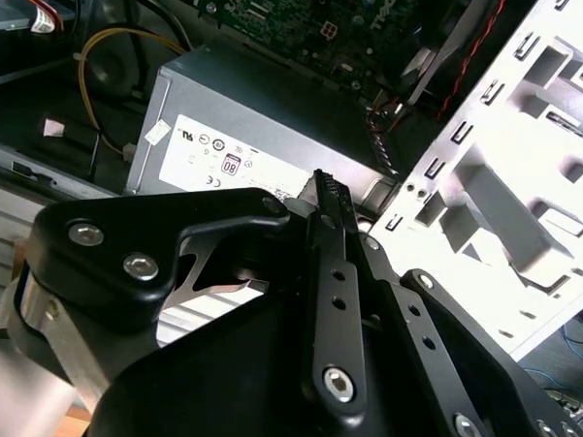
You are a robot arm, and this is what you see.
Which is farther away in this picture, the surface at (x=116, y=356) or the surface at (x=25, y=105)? The surface at (x=25, y=105).
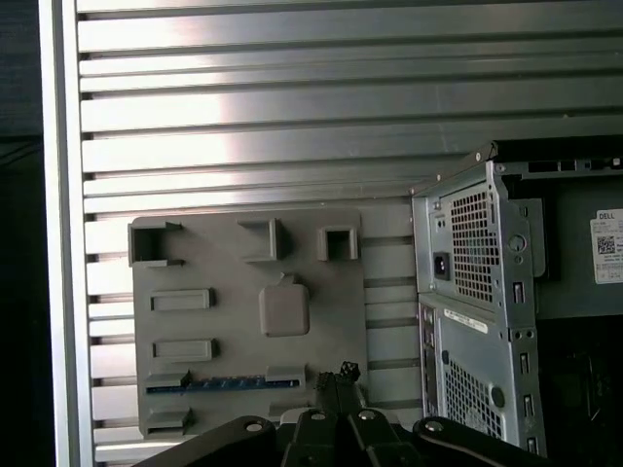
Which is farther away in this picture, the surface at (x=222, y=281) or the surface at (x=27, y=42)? The surface at (x=27, y=42).
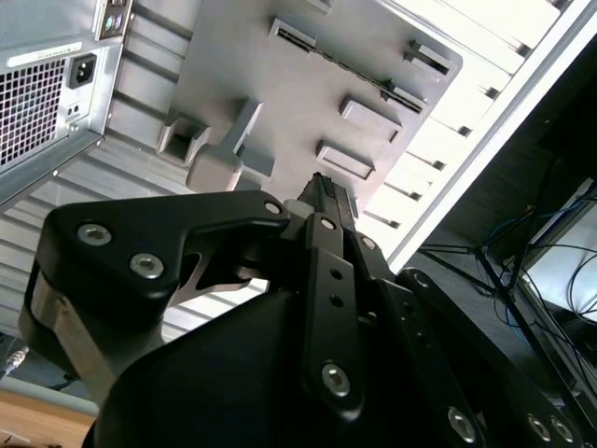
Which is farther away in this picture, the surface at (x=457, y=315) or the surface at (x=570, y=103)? The surface at (x=570, y=103).
